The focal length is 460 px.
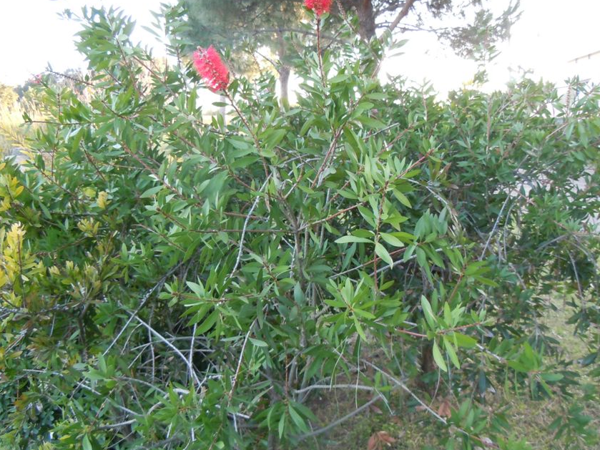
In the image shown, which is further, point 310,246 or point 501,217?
point 501,217

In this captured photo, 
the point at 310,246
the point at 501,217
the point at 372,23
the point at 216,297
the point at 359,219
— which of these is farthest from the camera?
the point at 372,23

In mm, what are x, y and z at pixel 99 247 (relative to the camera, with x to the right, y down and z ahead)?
(-677, 77, 1593)

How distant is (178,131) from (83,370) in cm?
88

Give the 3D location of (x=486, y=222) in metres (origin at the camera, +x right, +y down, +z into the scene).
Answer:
(0.83, -0.01, 2.03)

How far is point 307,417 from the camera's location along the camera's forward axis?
1.34 metres

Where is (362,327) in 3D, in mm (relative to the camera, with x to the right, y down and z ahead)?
(139, 225, 1021)

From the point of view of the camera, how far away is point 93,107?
4.67ft

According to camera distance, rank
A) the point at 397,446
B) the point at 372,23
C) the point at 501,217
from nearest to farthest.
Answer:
the point at 501,217 → the point at 397,446 → the point at 372,23

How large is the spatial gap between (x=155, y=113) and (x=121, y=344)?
2.65 feet

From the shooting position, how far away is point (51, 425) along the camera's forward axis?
1963 millimetres

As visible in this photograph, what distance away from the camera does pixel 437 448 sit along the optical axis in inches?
82.3

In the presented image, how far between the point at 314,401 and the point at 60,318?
150 cm

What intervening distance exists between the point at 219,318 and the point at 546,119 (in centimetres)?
181

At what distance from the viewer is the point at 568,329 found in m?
3.73

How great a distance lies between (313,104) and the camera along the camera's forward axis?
1190 mm

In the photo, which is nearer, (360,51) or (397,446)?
(360,51)

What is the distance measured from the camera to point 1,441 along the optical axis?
2051 millimetres

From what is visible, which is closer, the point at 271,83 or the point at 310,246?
the point at 310,246

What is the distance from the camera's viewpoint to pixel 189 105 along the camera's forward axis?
47.3 inches

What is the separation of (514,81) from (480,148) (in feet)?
1.53

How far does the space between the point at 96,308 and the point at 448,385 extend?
1287 millimetres

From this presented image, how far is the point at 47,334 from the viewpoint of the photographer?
156cm
